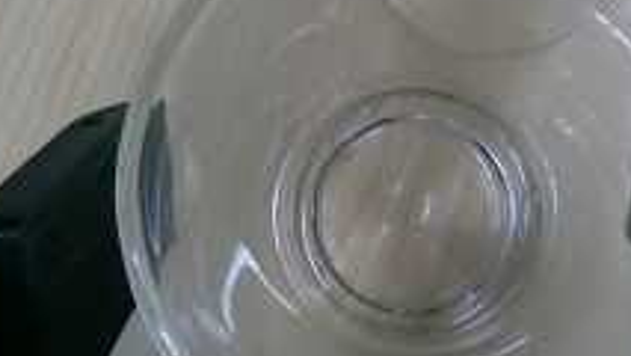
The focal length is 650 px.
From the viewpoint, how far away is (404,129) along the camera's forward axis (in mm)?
159

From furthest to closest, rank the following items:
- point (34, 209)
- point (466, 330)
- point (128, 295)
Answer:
point (466, 330) → point (128, 295) → point (34, 209)

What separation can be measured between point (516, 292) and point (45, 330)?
0.101 metres

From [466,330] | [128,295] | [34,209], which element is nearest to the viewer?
[34,209]

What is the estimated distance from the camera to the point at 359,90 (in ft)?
0.495

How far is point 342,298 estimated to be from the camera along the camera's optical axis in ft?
0.499

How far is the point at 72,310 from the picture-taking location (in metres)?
0.078

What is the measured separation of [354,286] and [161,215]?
74 millimetres

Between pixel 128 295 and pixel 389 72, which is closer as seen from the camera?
pixel 128 295

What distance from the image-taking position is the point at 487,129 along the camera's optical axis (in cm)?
15.1

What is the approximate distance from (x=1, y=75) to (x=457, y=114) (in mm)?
124

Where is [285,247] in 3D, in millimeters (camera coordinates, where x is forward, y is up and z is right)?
(146, -15, -6)

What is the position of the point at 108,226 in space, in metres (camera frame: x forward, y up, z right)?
(0.086, -0.006, -0.027)

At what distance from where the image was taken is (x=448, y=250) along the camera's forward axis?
152 mm

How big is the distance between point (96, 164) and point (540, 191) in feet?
0.314

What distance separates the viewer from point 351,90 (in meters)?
0.149

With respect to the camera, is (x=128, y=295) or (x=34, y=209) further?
(x=128, y=295)

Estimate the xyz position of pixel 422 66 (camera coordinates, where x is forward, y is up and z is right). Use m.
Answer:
(0.149, 0.026, 0.025)

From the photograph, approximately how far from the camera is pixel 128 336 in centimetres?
16.8

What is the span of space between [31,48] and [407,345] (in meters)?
0.127

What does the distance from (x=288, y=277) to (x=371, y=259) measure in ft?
0.072

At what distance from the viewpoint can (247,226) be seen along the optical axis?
132 mm
